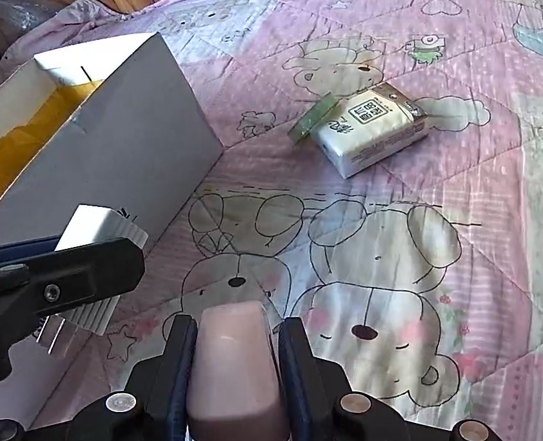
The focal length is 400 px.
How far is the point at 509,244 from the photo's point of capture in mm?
205

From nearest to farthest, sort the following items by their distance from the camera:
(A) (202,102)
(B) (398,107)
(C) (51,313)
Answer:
(C) (51,313), (B) (398,107), (A) (202,102)

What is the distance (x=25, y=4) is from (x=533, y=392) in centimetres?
103.1

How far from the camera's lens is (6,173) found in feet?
1.186

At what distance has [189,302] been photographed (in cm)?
25.1

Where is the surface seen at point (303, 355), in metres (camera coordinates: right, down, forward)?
(0.009, 0.035, 0.099)

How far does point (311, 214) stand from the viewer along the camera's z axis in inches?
10.39

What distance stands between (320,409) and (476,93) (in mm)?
298

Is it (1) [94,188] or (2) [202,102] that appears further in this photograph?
(2) [202,102]

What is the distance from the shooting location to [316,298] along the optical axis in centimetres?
22.6

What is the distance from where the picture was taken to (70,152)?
0.688ft

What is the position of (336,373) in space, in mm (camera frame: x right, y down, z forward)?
(17, 39, 95)

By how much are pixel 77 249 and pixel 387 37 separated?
37.0 cm

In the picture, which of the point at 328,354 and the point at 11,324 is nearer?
the point at 11,324

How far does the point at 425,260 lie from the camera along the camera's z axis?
0.714ft

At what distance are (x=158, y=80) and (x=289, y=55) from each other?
0.621 feet

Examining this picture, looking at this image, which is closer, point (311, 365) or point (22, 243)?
point (311, 365)

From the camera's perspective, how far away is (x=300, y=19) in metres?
0.446

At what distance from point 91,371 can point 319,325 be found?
15.8 centimetres

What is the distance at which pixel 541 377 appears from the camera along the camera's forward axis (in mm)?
156

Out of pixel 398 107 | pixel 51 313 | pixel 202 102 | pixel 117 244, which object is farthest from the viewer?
pixel 202 102

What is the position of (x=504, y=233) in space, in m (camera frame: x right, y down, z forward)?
(0.141, 0.007, 0.210)

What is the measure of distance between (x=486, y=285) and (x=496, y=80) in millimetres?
192
